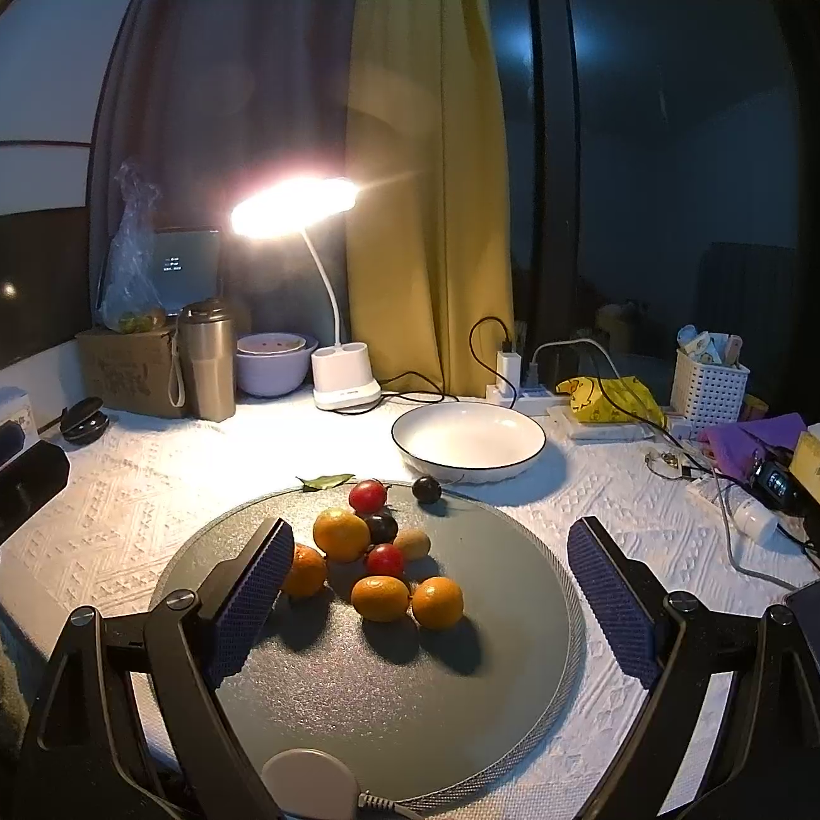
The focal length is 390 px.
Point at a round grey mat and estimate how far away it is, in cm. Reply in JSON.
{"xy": [372, 694], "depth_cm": 17.8}
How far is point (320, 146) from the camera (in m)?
0.476
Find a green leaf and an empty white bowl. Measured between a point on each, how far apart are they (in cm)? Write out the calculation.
Green leaf: pixel (325, 481), depth ≈ 38.9 cm
Empty white bowl: pixel (468, 440), depth ≈ 47.6 cm
Gap in the image plane ≈ 16.0 cm
Depth gap = 47.6 − 38.9 = 8.7 cm
Distance = √(gap in the image plane² + depth gap²) = √(16.0² + 8.7²) = 18.2 cm
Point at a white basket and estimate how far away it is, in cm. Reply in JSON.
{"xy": [709, 392], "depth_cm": 44.3}
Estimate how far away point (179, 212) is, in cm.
54.1
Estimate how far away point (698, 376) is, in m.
0.442
